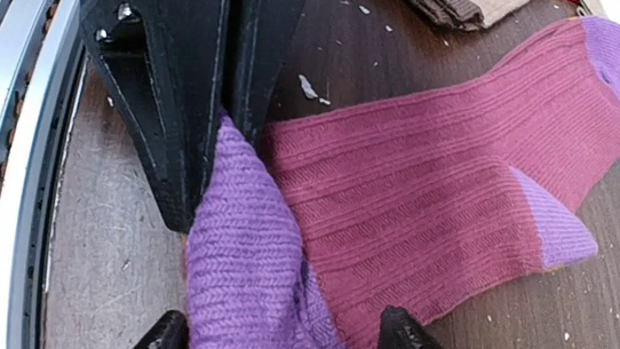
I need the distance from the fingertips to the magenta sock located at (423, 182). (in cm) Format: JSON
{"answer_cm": 7.2}

